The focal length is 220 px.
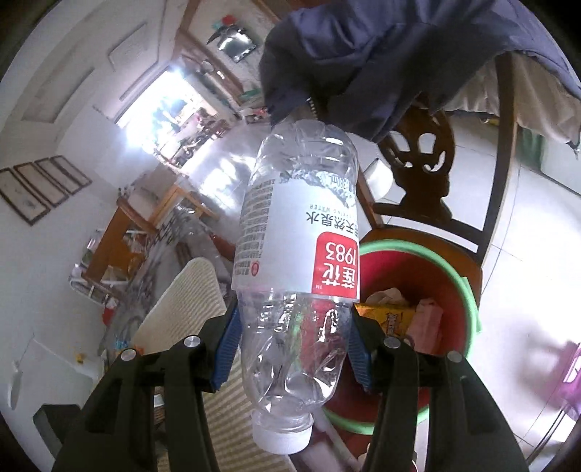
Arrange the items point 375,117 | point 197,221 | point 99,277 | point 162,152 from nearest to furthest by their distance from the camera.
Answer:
point 375,117 < point 197,221 < point 99,277 < point 162,152

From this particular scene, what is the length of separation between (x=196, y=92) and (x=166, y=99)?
0.764 metres

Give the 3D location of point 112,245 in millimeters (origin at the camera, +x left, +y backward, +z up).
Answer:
(717, -688, 0)

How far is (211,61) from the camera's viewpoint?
2620 mm

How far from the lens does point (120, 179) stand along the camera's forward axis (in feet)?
8.742

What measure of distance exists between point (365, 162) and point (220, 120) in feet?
13.028

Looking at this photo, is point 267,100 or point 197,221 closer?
point 267,100

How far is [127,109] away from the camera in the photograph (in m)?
3.080

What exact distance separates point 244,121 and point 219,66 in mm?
1237

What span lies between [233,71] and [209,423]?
4052 mm

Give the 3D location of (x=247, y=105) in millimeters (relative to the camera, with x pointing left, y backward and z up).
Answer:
(671, -2941, 2183)

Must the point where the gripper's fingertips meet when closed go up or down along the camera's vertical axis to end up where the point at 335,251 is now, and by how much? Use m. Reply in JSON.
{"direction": "up", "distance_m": 0.034}

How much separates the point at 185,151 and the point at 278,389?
5368mm

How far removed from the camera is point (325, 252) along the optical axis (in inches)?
3.66

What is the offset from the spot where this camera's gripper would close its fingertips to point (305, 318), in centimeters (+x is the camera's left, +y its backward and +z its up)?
(-0.5, 4.0, 0.6)

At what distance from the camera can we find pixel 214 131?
4.216 metres

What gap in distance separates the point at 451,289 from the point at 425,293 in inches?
3.54

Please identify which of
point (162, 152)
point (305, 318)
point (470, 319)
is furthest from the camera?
point (162, 152)

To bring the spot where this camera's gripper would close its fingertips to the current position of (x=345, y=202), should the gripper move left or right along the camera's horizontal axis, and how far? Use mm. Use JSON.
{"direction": "right", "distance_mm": 25}

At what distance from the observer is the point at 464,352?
16.5 cm

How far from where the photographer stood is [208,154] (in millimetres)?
3946

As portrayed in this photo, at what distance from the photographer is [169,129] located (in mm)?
3941

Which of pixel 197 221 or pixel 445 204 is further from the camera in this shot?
pixel 197 221

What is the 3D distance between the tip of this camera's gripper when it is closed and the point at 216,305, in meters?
0.217

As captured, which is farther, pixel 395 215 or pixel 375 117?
pixel 395 215

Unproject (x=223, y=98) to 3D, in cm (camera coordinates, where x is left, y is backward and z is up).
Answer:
(139.5, -374.5, 303.5)

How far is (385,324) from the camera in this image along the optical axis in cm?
33.3
